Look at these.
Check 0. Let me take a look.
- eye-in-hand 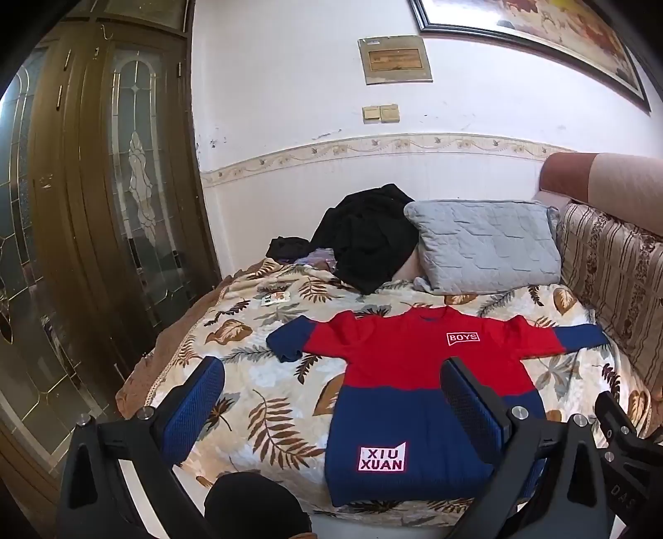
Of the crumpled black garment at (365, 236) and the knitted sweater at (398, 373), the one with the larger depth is the crumpled black garment.
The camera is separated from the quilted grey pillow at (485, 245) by 74.6 centimeters.
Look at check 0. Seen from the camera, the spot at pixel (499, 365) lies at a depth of 45.1 centimeters.
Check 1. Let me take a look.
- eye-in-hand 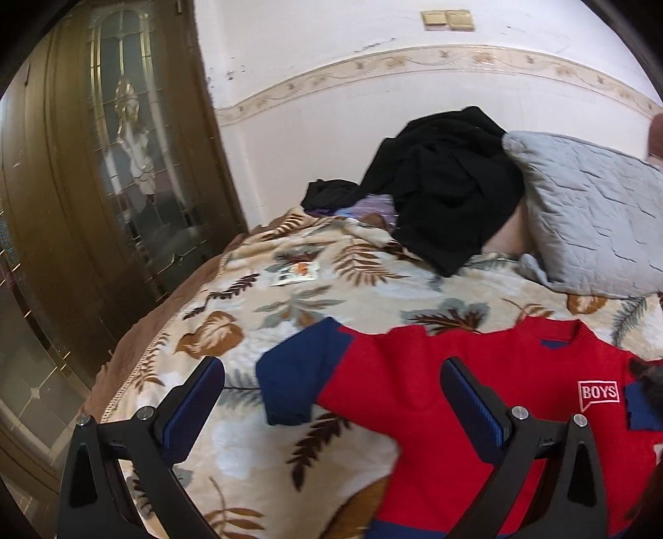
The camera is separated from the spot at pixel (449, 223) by 48.5 centimeters.
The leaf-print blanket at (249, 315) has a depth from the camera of 47.0 centimeters.
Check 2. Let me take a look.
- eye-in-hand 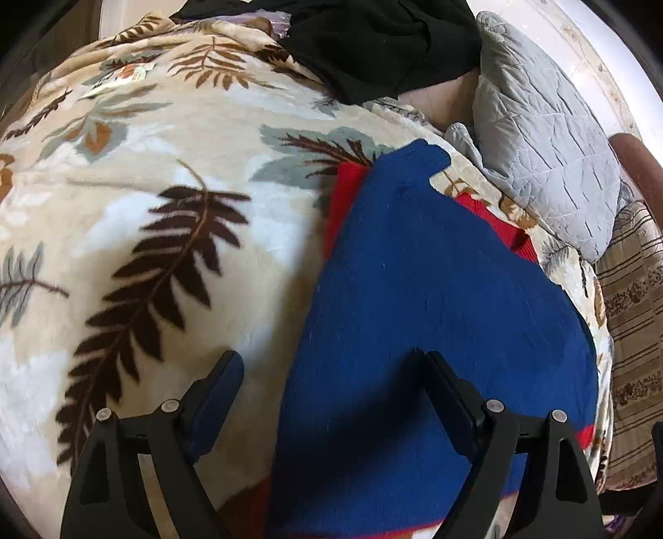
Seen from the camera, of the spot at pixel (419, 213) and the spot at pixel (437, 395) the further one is the spot at pixel (419, 213).
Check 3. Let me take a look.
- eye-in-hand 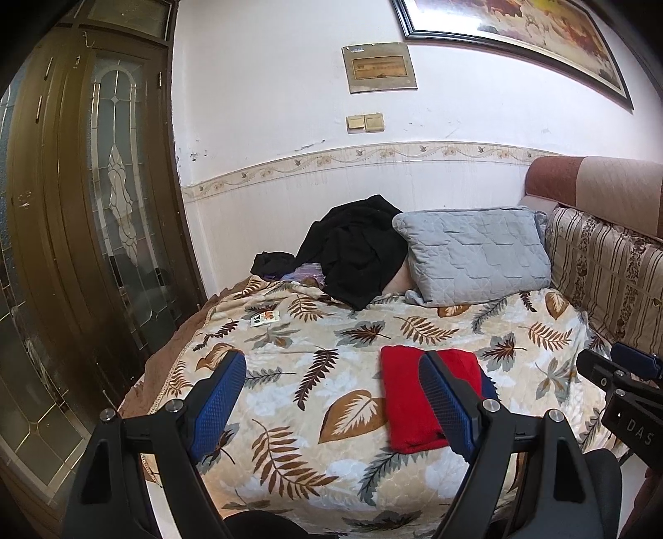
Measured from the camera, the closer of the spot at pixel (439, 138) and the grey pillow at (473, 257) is the grey pillow at (473, 257).
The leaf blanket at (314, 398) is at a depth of 50.0 centimeters.
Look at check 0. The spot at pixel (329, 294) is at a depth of 88.2 centimeters.
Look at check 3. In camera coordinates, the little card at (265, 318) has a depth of 84.0 centimeters.
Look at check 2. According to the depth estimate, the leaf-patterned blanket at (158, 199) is 12.5 centimeters from the camera.
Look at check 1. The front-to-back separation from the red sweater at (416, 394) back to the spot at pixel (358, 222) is 37.0 centimeters.
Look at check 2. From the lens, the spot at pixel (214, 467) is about 8.5 centimeters away.
